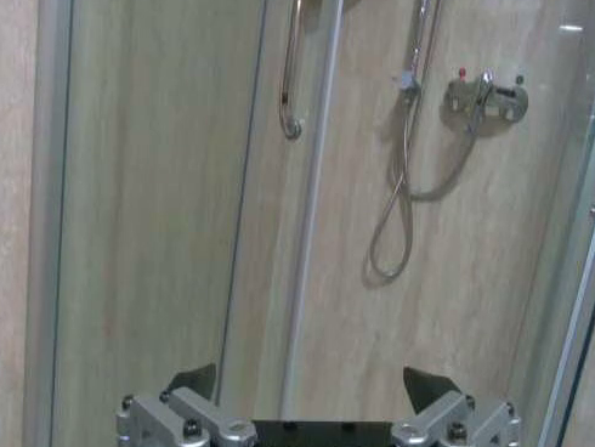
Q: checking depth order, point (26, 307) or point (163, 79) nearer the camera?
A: Point (26, 307)
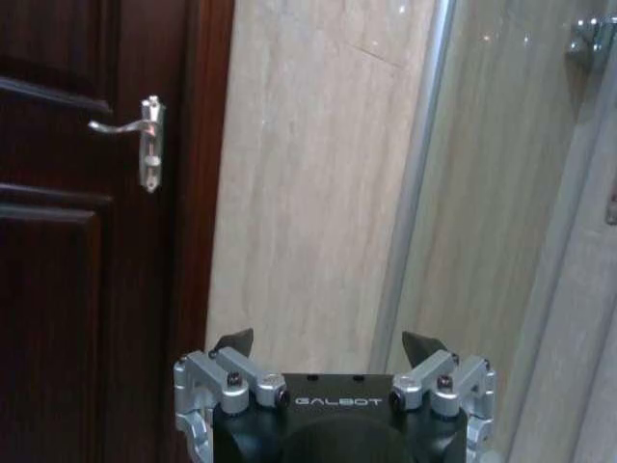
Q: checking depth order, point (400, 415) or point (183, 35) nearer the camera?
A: Point (400, 415)
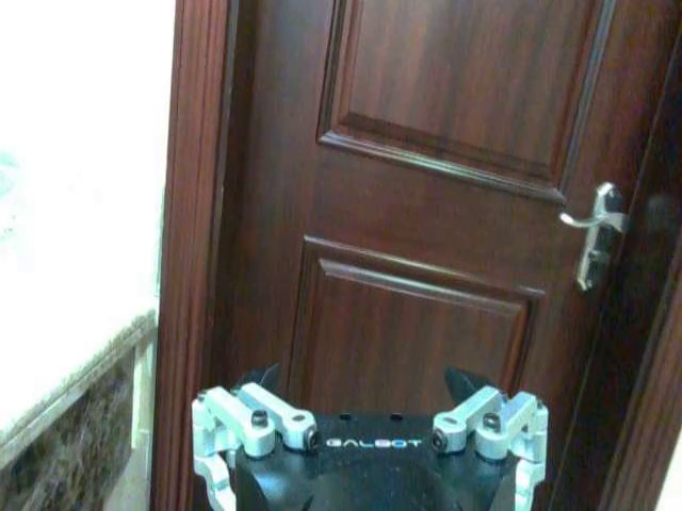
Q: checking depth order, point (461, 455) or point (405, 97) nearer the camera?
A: Point (461, 455)
